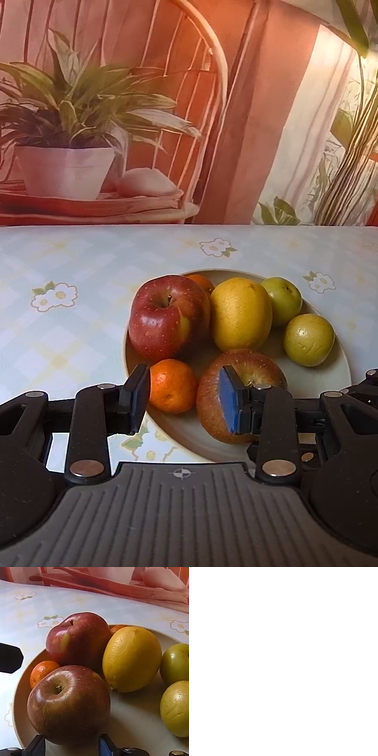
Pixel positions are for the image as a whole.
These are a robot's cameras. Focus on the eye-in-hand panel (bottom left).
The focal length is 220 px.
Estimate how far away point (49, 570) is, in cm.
53.2
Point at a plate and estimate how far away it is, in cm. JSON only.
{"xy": [136, 727], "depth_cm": 19.4}
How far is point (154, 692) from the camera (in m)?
0.214
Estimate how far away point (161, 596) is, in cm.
40.8
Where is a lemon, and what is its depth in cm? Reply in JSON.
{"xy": [131, 659], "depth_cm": 18.2}
